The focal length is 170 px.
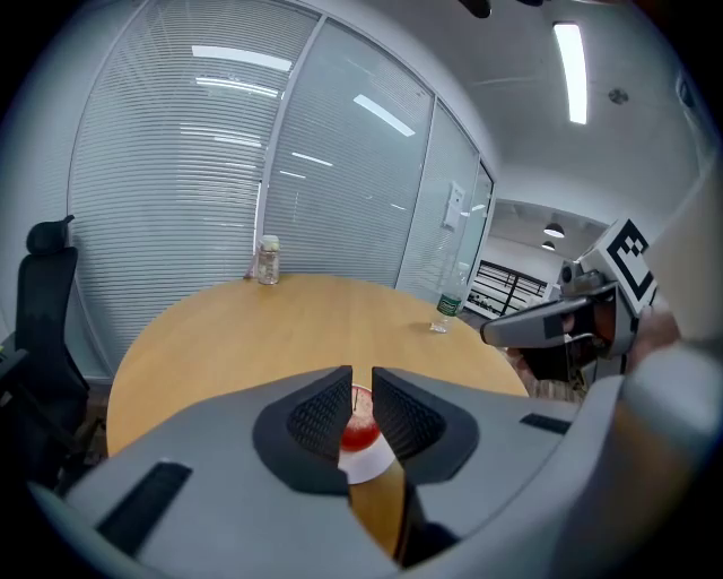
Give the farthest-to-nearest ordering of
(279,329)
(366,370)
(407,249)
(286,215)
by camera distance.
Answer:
(407,249)
(286,215)
(279,329)
(366,370)

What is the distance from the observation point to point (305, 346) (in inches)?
13.29

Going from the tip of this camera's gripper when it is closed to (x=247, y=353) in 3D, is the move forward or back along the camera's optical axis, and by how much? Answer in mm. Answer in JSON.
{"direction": "forward", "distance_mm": 167}

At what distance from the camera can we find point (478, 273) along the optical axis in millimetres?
3153

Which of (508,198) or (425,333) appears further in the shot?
(508,198)

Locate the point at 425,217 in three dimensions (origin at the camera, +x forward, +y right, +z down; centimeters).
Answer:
(132.4, 52.8, -59.7)

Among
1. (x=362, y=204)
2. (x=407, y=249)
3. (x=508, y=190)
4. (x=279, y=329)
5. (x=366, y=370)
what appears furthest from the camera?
(x=508, y=190)

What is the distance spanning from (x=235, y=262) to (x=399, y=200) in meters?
1.06

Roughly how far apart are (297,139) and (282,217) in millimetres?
383

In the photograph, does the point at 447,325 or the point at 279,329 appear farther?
the point at 447,325

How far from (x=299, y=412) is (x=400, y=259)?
4.363 ft

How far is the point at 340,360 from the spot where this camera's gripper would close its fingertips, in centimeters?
23.5

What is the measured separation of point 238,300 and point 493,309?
351.7 centimetres

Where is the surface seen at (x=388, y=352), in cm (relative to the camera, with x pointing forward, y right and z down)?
(37.1, 5.8, 14.4)

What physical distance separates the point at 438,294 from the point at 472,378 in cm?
180.0

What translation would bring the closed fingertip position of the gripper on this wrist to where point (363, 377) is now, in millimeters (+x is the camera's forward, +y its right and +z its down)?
(181, -7, 108)

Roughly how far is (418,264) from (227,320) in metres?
1.44

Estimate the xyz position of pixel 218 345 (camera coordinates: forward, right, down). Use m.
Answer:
(0.269, -0.284, 0.112)

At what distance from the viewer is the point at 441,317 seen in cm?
48.4

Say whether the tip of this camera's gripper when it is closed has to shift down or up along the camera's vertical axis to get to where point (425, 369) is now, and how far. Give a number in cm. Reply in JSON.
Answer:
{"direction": "down", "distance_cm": 11.9}

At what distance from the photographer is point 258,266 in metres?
0.56

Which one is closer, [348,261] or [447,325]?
[447,325]

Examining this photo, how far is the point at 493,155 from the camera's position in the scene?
1780mm

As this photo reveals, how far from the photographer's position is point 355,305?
57.1cm

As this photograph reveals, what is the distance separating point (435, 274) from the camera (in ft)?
5.74

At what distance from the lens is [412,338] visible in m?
0.44

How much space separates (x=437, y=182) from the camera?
4.175 ft
